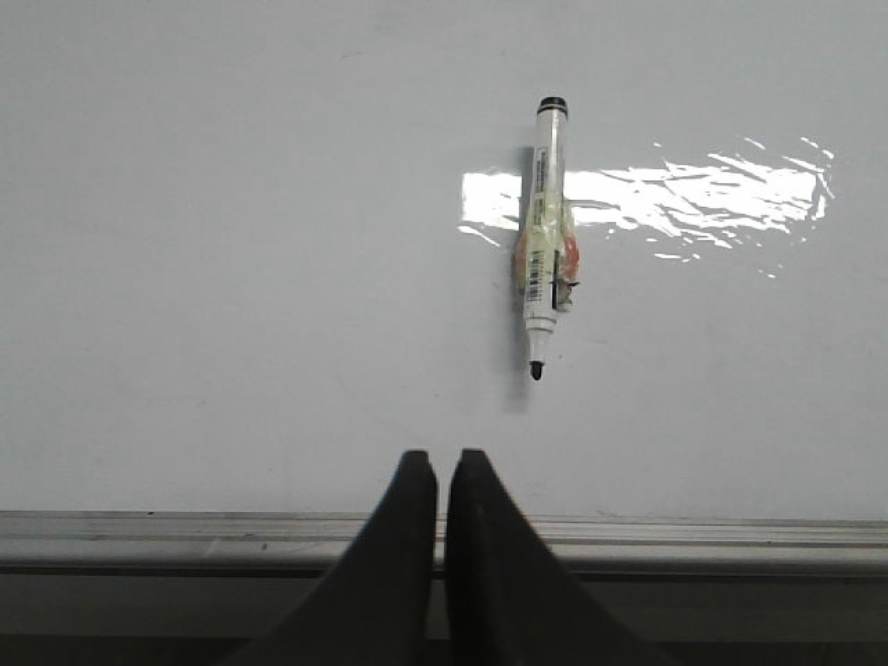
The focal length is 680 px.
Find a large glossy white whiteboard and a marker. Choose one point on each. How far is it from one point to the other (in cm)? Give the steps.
Large glossy white whiteboard: pixel (254, 308), depth ≈ 31.5 cm
Marker: pixel (547, 257), depth ≈ 30.0 cm
Offset across the image ≈ 13.4 cm
Depth offset = 31.5 - 30.0 = 1.5 cm
Straight-line distance = √(offset across the image² + depth offset²) = √(13.4² + 1.5²) = 13.5 cm
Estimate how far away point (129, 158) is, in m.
0.34
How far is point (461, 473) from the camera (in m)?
0.10
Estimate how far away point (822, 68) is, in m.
0.37
